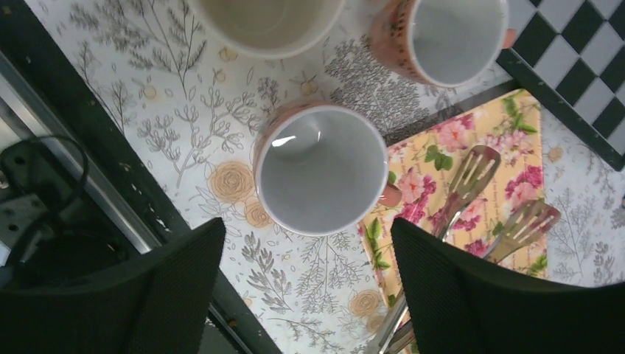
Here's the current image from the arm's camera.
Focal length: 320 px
A string stretched from the spot at column 322, row 251 to the spot at column 241, row 274 would measure 3 inches.
A straight line from the spot at column 477, row 321 to the spot at column 217, row 325 would be 13 inches long.
The image puts the spot at column 241, row 274 at a depth of 13 inches.
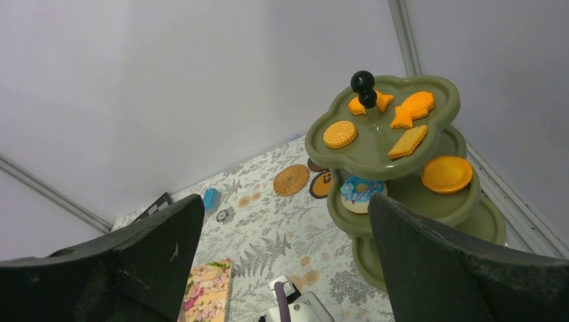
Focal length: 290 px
A string stretched from the spot at column 461, row 29 to the spot at column 409, row 200 would measure 12 inches.
A straight line from the spot at column 506, row 298 to the spot at column 313, row 305 would be 9 inches long.
The image puts the spot at column 313, row 305 at a depth of 10 inches.
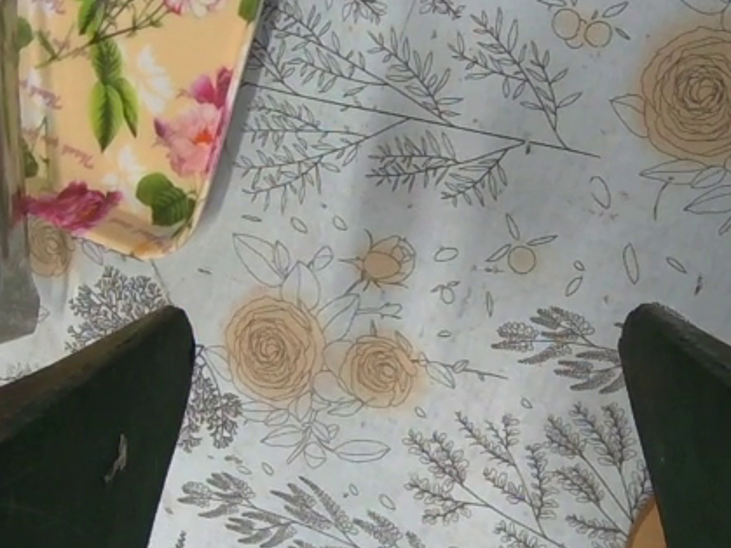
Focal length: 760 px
A string stretched from the spot at column 548, row 400 to the spot at column 39, row 536 would measure 7 inches.
A straight line from the spot at column 583, row 54 to the spot at column 6, row 252 would be 8 inches long.
The image puts the spot at column 6, row 252 at a depth of 11 inches.
